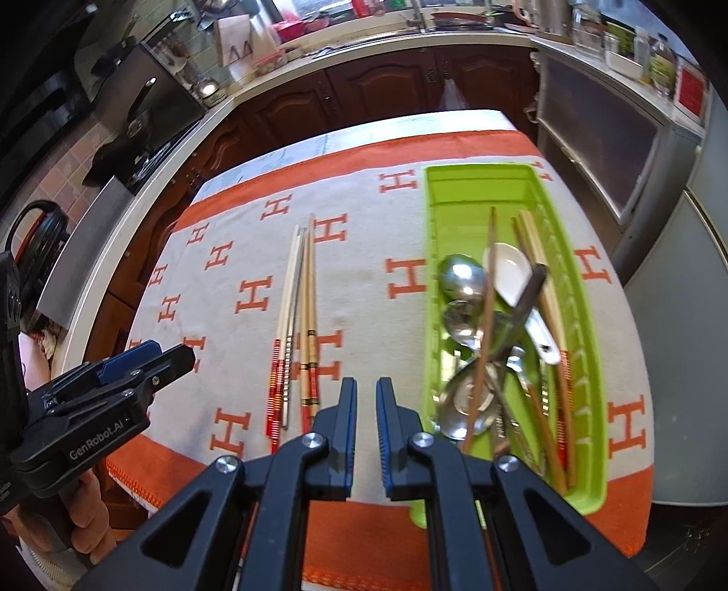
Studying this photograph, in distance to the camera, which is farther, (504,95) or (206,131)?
(504,95)

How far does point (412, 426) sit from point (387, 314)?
0.152m

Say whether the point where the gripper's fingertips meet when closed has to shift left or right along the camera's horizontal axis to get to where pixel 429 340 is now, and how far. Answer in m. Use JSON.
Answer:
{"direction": "right", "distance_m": 0.039}

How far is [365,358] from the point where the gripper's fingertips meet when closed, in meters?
0.095

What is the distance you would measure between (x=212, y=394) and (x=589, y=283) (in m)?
0.386

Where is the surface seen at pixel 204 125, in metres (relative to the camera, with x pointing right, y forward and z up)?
(-0.482, 0.591, 0.566)

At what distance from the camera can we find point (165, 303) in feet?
1.157

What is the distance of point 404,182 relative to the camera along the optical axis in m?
0.314

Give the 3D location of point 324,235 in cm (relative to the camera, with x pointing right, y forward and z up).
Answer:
(-4.6, 30.7, 8.9)

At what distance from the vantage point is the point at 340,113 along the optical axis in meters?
0.808

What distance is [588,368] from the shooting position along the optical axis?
0.137 m

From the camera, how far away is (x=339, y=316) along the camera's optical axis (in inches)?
9.85

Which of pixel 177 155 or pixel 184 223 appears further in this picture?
pixel 177 155

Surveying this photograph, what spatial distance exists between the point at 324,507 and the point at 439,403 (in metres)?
0.120

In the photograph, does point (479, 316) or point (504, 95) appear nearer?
point (479, 316)

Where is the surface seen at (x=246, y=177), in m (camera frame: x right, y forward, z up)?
(-0.231, 0.462, 0.265)

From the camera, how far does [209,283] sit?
333 mm

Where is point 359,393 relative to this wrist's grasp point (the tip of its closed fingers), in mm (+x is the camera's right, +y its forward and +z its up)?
(-5, 83, -26)

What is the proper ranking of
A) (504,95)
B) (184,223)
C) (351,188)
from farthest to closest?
(504,95) > (184,223) > (351,188)

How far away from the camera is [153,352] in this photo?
0.547ft

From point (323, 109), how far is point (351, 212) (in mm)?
785

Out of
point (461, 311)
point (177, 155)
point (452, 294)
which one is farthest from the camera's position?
point (177, 155)

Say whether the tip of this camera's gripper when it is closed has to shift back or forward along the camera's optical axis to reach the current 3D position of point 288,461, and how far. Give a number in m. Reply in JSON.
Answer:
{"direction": "back", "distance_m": 0.060}

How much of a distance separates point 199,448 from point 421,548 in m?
0.227

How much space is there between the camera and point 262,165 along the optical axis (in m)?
0.470

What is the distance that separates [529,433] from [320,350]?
183mm

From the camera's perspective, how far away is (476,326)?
0.185 meters
